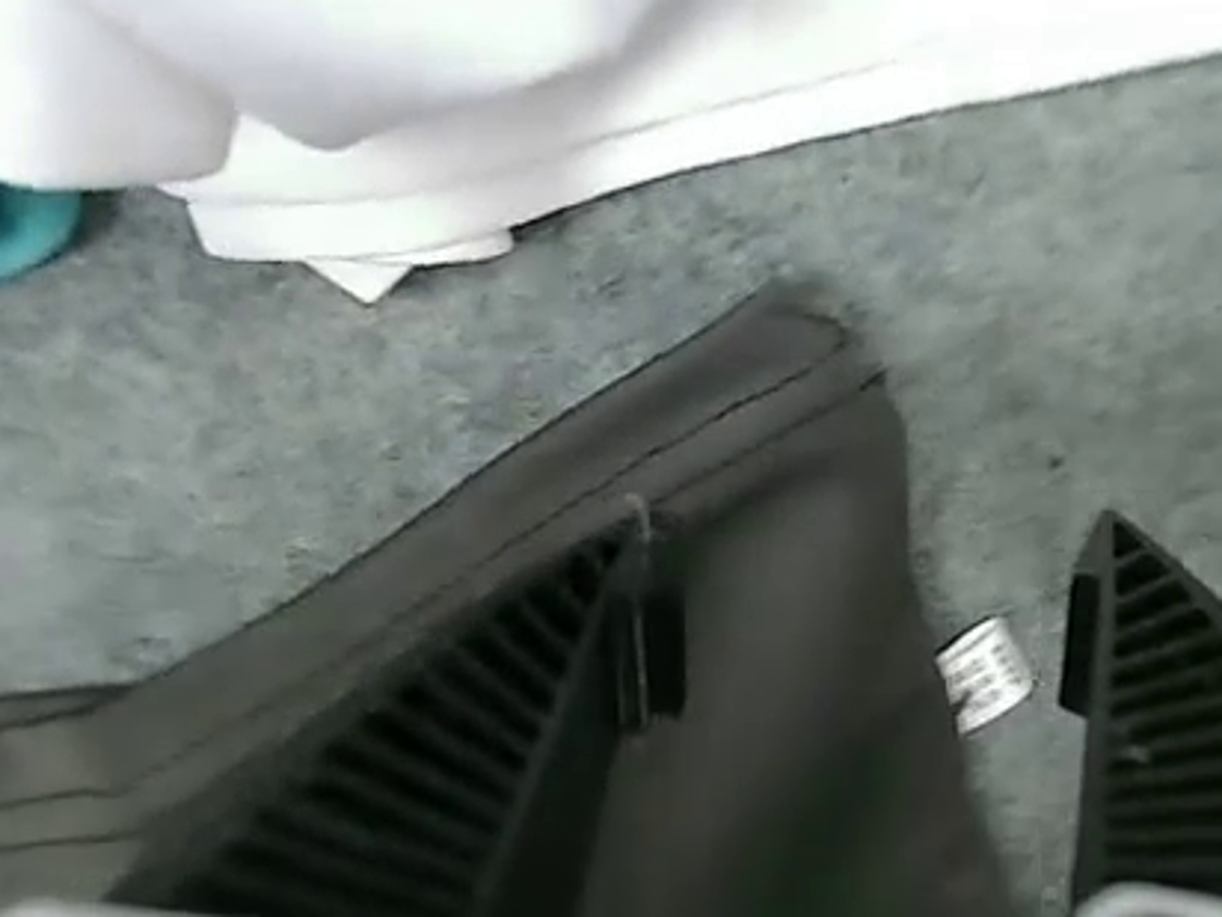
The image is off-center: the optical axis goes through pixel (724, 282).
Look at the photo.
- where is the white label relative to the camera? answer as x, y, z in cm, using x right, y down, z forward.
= (4.1, 6.0, 21.4)
